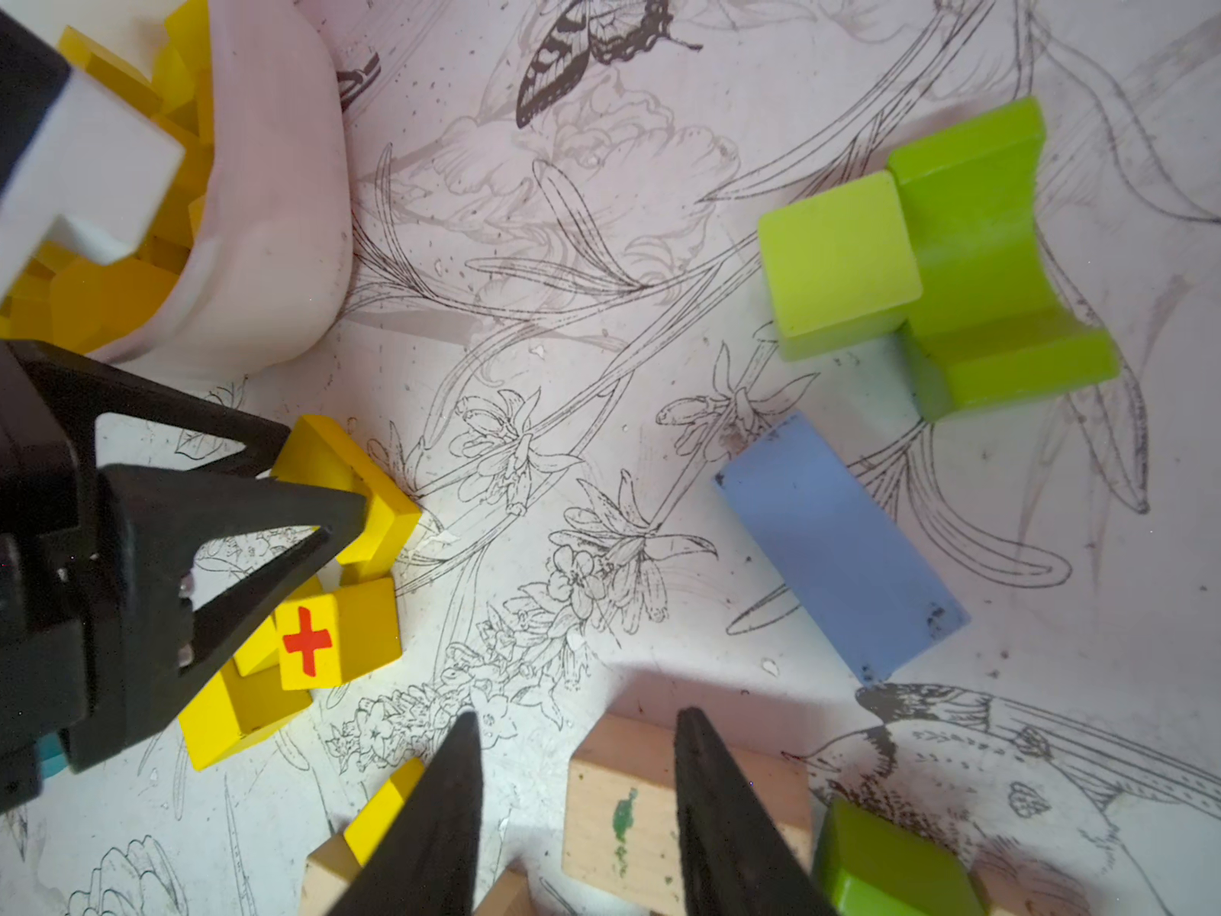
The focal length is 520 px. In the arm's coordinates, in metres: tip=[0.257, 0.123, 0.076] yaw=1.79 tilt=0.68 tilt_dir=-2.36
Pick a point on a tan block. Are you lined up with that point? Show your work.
Tan block: pixel (626, 800)
Where the gripper would land if it went straight down: (667, 647)
Offset right in the image: about -0.004 m
Offset up in the image: about -0.029 m
Image right, in the arm's axes = (cos(yaw), sin(yaw)) = (cos(1.79), sin(1.79)) = (-0.217, 0.976)
Image up, in the arm's axes = (-sin(yaw), cos(yaw)) = (-0.976, -0.217)
Move = offset right * image right + offset up * image up = -0.004 * (-0.217, 0.976) + (-0.029) * (-0.976, -0.217) = (0.029, 0.002) m
Target = tip + move = (0.257, 0.123) + (0.029, 0.002) = (0.286, 0.125) m
Distance to move = sqrt(0.029^2 + 0.002^2) = 0.029 m
Lined up (within 0.02 m)? 0.029 >= 0.02, so no
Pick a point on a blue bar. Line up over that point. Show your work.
Blue bar: pixel (840, 547)
Where the gripper would land if it went straight down: (667, 647)
Offset right in the image: about 0.048 m
Offset up in the image: about 0.031 m
Image right, in the arm's axes = (cos(yaw), sin(yaw)) = (cos(1.79), sin(1.79)) = (-0.217, 0.976)
Image up, in the arm's axes = (-sin(yaw), cos(yaw)) = (-0.976, -0.217)
Move = offset right * image right + offset up * image up = 0.048 * (-0.217, 0.976) + 0.031 * (-0.976, -0.217) = (-0.041, 0.040) m
Target = tip + move = (0.257, 0.123) + (-0.041, 0.040) = (0.216, 0.163) m
Distance to move = sqrt((-0.041)^2 + 0.040^2) = 0.057 m
Lined up already (within 0.02 m)? 0.057 >= 0.02, so no
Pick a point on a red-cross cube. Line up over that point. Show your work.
Red-cross cube: pixel (307, 640)
Where the gripper would land if it went straight down: (667, 647)
Offset right in the image: about -0.115 m
Offset up in the image: about -0.003 m
Image right, in the arm's axes = (cos(yaw), sin(yaw)) = (cos(1.79), sin(1.79)) = (-0.217, 0.976)
Image up, in the arm's axes = (-sin(yaw), cos(yaw)) = (-0.976, -0.217)
Move = offset right * image right + offset up * image up = -0.115 * (-0.217, 0.976) + (-0.003) * (-0.976, -0.217) = (0.028, -0.112) m
Target = tip + move = (0.257, 0.123) + (0.028, -0.112) = (0.285, 0.011) m
Distance to move = sqrt(0.028^2 + (-0.112)^2) = 0.115 m
Lined up already (within 0.02 m)? 0.115 >= 0.02, so no
